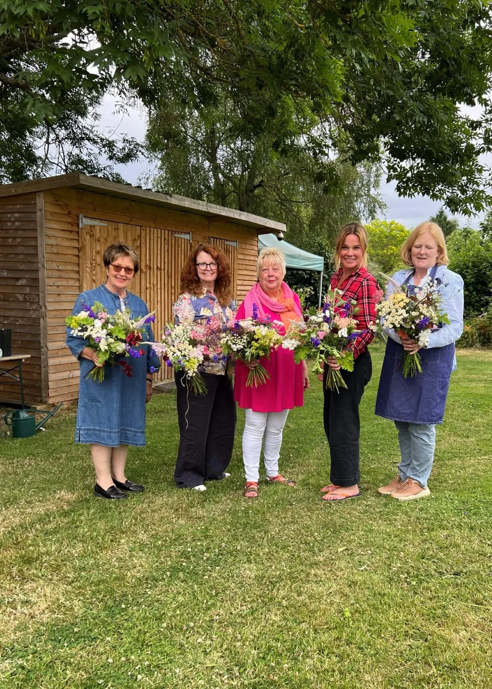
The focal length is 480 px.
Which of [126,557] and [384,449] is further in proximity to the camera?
[384,449]

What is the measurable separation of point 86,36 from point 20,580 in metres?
4.48

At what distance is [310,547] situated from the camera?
9.43 ft

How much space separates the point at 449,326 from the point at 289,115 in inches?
256

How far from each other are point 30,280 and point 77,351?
12.2ft

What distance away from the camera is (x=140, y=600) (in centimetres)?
235

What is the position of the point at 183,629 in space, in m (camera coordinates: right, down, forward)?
(-0.28, 1.28, 2.14)

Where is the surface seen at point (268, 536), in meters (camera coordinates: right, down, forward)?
(0.14, 1.20, 3.00)

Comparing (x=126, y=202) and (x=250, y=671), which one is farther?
(x=126, y=202)

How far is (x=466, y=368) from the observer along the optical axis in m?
11.1

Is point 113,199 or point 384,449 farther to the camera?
point 113,199

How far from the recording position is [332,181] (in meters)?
7.50

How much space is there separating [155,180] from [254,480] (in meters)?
15.3

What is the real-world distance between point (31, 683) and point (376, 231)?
47.3 meters

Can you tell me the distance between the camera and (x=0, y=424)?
222 inches

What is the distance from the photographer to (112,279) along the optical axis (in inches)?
137

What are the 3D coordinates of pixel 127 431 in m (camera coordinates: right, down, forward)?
(-0.89, 0.66, 3.58)

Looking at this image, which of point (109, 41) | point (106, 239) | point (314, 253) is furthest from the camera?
point (314, 253)

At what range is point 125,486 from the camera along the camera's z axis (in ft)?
12.3

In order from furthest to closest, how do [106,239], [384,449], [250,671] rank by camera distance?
1. [106,239]
2. [384,449]
3. [250,671]

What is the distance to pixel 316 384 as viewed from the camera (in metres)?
9.13

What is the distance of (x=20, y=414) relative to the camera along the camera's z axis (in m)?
5.41

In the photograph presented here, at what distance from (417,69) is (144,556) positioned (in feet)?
19.7
